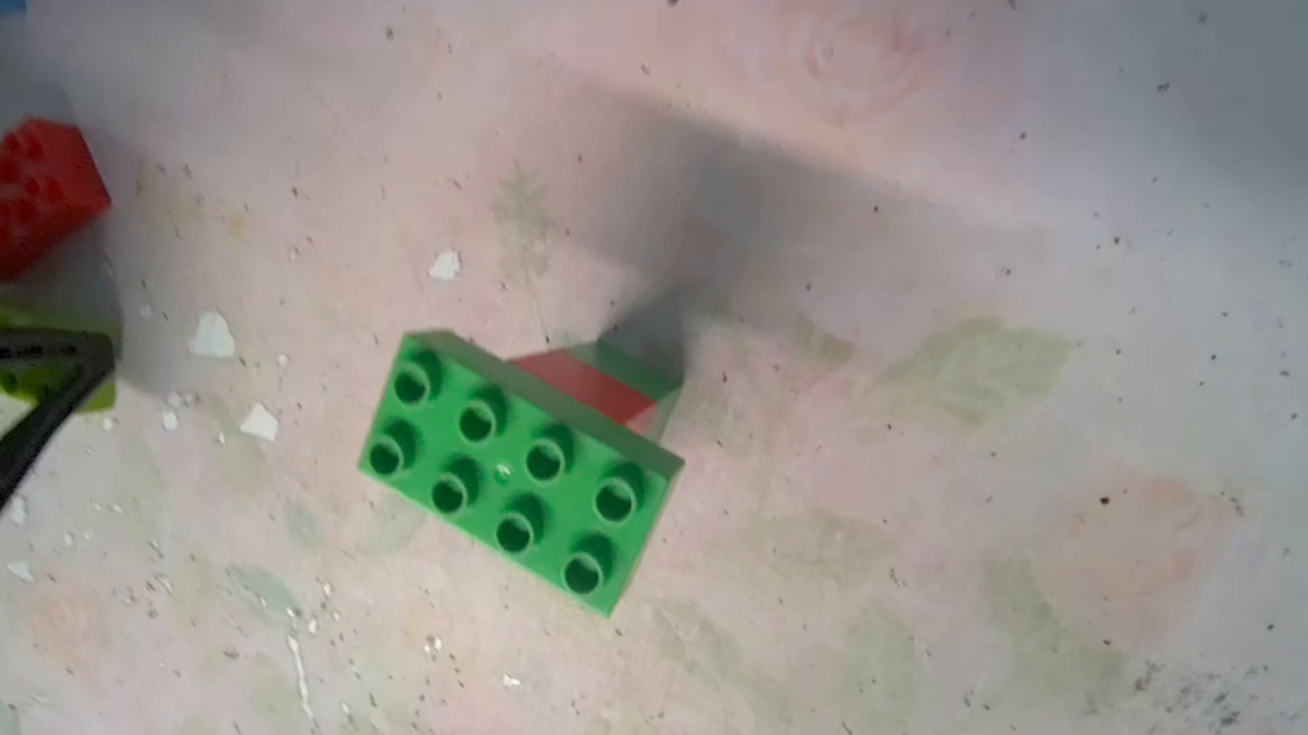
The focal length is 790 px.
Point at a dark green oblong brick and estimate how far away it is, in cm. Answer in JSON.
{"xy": [516, 468], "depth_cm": 16.2}
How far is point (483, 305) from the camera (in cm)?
26.8
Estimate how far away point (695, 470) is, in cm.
25.3
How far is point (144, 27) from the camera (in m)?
0.295
